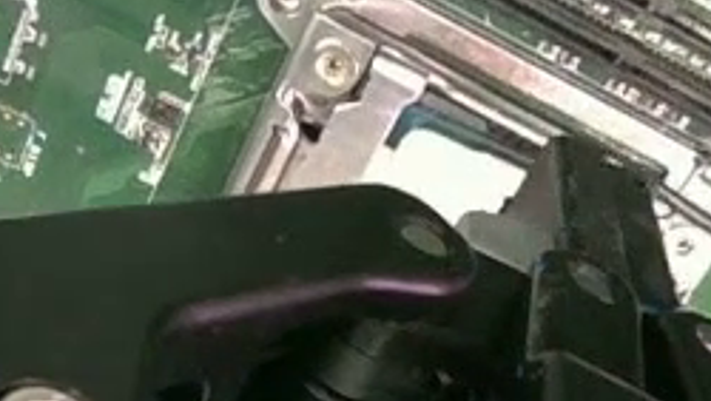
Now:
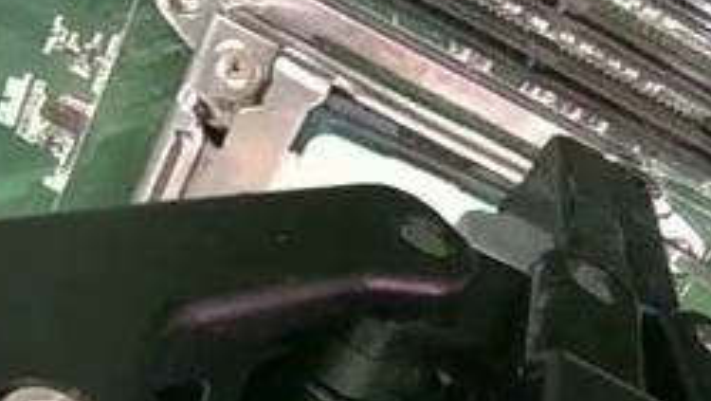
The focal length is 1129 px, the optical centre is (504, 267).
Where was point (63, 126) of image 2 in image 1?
[161, 122]
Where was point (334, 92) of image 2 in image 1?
[428, 89]
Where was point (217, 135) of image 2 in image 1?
[312, 131]
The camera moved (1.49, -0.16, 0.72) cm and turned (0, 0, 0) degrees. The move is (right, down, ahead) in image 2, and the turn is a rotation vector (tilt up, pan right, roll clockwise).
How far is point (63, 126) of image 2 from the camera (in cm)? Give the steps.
Match in image 1: (161, 122)
Lens distortion: small
With the camera's turn undone = (161, 122) rotated by (0, 0, 0) degrees = (161, 122)
Disparity in x = 161 - 63 = 98 px
Pixels from centre = 161 - 504 = -343 px
Depth = (focal length · move right - pixels from centre · move ahead) / disparity = (1129 · 1.49 - (-343) · 0.72) / 98 = (1682.21 - (-246.96)) / 98 = 1929.17 / 98 = 19.7 cm
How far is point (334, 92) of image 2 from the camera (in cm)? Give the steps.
Match in image 1: (428, 89)
Lens distortion: small
With the camera's turn undone = (428, 89) rotated by (0, 0, 0) degrees = (428, 89)
Disparity in x = 428 - 334 = 94 px
Pixels from centre = 428 - 504 = -76 px
Depth = (focal length · move right - pixels from centre · move ahead) / disparity = (1129 · 1.49 - (-76) · 0.72) / 94 = (1682.21 - (-54.72)) / 94 = 1736.93 / 94 = 18.5 cm
